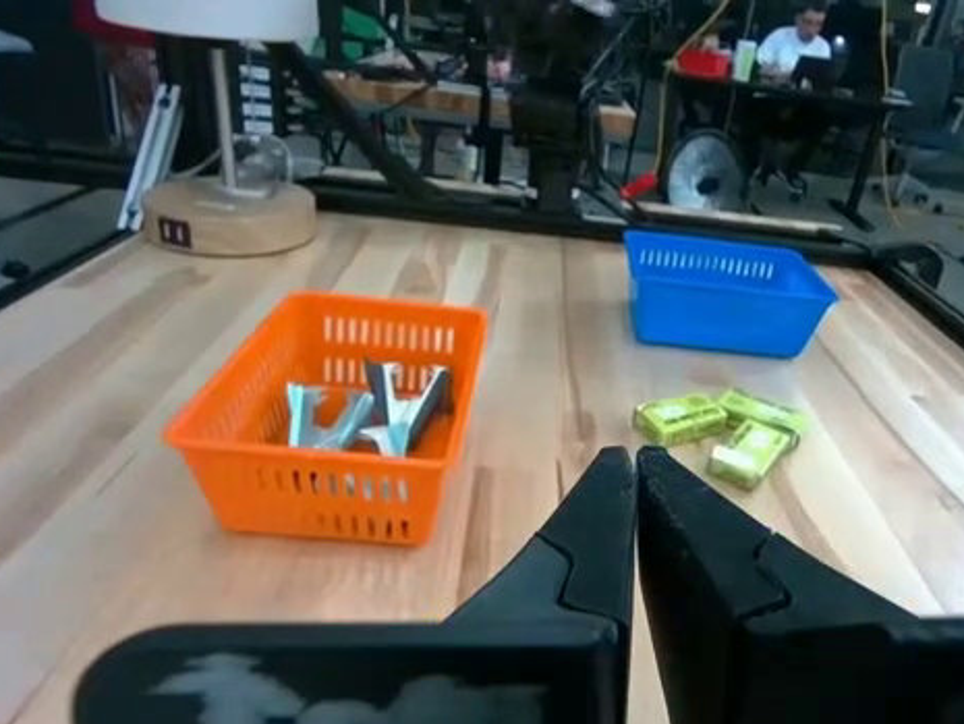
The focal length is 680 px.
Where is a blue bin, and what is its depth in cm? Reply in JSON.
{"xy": [732, 297], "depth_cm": 48.7}
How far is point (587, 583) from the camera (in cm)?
6.4
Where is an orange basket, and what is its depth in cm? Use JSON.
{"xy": [359, 496], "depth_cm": 28.3}
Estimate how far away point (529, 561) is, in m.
0.069
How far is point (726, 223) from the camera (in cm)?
78.9
